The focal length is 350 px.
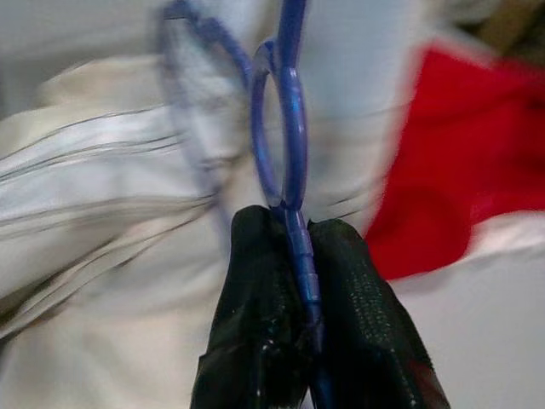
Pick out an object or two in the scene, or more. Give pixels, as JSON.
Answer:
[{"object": "thin blue hanger", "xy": [284, 129]}]

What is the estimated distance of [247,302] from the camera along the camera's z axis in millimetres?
62

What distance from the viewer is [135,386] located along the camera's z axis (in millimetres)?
169

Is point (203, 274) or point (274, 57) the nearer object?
point (274, 57)

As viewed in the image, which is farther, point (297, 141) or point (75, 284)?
point (75, 284)

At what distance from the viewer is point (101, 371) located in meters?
0.170

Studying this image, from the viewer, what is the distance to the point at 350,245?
75mm

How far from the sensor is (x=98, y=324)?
18.2cm

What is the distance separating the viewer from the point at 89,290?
0.623 ft

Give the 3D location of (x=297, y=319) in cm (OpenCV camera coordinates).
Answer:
(0.5, 2.1, 6.2)

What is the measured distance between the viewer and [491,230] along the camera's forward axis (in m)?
0.255

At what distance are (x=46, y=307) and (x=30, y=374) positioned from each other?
0.104 ft

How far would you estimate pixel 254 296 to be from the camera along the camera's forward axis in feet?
0.203

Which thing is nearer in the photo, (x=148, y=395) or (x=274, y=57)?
(x=274, y=57)

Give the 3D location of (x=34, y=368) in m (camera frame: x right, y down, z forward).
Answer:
(-0.114, 0.080, 0.166)

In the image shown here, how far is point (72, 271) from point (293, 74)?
18.0 centimetres

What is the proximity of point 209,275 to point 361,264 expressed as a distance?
0.493ft

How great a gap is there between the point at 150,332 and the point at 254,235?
5.48 inches
